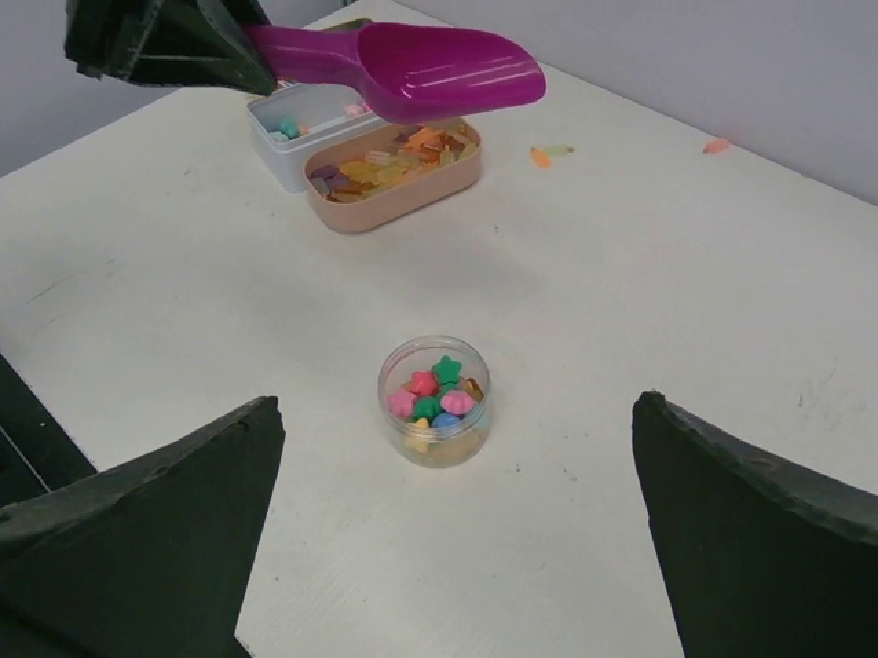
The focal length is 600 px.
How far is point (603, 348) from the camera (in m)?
0.518
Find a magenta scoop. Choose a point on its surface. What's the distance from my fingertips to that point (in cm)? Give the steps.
Where the fingertips would meet: pixel (455, 406), depth ≈ 14.9 cm
Magenta scoop: pixel (428, 75), depth ≈ 34.2 cm
Ahead = object depth - fingertip depth = 34.2 - 14.9 = 19.3 cm
Right of the fingertips ≈ -1.7 cm
Down from the fingertips ≈ -16.8 cm
Straight-line distance = sqrt(ahead^2 + right^2 + down^2) = sqrt(19.3^2 + (-1.7)^2 + (-16.8)^2) = 25.6 cm
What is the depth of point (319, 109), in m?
0.706
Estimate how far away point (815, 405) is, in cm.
48.1
